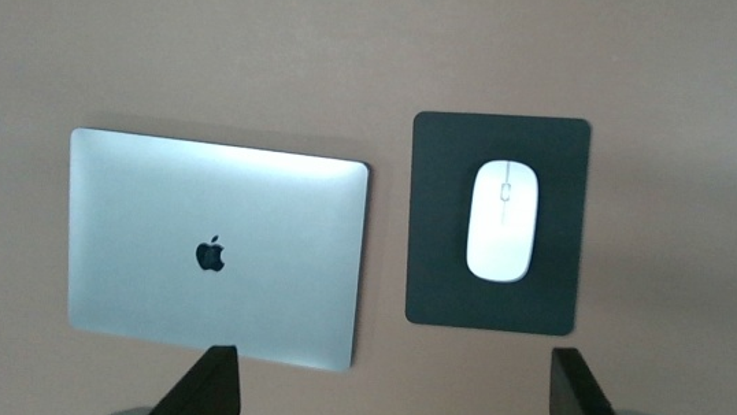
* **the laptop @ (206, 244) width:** 0.212 m
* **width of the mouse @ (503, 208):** 0.059 m
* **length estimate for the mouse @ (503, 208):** 0.115 m
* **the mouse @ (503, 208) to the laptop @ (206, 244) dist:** 0.296 m
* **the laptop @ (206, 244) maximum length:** 0.306 m
